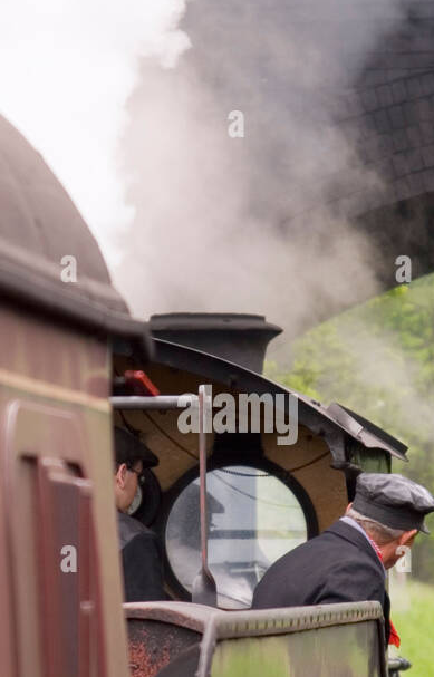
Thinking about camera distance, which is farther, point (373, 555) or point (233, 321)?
point (233, 321)

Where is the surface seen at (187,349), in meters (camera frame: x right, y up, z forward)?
(-0.11, -0.04, 7.11)

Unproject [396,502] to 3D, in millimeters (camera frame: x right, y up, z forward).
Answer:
(506, -461, 5304)

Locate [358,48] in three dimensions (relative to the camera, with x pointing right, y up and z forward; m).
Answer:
(0.90, 1.84, 12.18)

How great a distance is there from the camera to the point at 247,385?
7168 millimetres

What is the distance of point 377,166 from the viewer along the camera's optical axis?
12210mm

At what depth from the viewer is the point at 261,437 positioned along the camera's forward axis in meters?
7.64

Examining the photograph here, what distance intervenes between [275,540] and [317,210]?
15.8ft

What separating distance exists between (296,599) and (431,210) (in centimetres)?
797

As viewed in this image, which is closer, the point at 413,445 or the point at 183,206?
the point at 183,206

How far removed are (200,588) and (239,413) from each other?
281 cm

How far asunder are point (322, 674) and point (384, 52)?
858 cm

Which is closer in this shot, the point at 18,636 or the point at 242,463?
the point at 18,636

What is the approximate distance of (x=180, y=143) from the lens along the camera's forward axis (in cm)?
1211

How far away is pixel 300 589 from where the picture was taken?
16.4ft

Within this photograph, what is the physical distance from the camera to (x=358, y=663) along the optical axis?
457 cm

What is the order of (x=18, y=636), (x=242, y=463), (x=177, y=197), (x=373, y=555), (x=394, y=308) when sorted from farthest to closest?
(x=394, y=308), (x=177, y=197), (x=242, y=463), (x=373, y=555), (x=18, y=636)

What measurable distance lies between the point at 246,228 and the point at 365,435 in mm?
4748

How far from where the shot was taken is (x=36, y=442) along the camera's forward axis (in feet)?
8.67

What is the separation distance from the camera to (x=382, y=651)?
4.84 meters

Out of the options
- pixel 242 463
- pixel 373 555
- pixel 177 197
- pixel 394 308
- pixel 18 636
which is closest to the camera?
pixel 18 636

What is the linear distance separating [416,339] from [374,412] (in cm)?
332

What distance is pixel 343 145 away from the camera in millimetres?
12198
